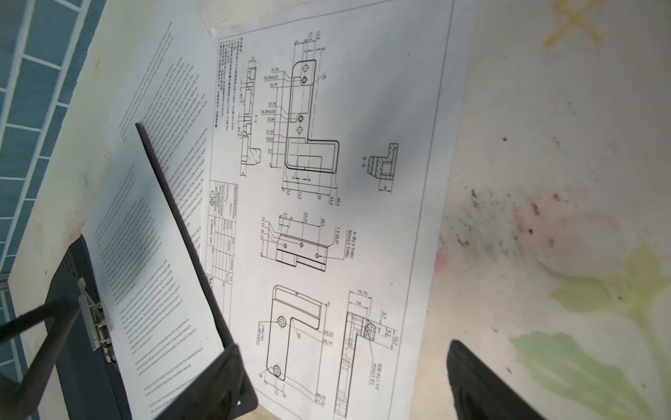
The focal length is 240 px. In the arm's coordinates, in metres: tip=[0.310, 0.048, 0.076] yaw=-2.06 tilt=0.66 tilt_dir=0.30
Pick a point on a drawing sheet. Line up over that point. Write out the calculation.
Drawing sheet: pixel (341, 79)
Where the gripper would land: (385, 301)
Gap right in the picture ≈ -0.029 m
Gap up in the picture ≈ 0.137 m
Picture right, in the arm's axes = (cos(yaw), sin(yaw)) = (cos(-2.06), sin(-2.06)) = (-0.470, -0.883)
Picture up, in the arm's axes = (-sin(yaw), cos(yaw)) = (0.883, -0.470)
Move = gap right × picture right + gap up × picture up = -0.029 × (-0.470, -0.883) + 0.137 × (0.883, -0.470) = (0.135, -0.039) m
New position = tip + move = (0.310, 0.048) + (0.135, -0.039) = (0.445, 0.009) m
Distance to move = √(0.135² + (-0.039)²) = 0.141 m
Lined up already (within 0.02 m)? 0.141 ≥ 0.02, so no
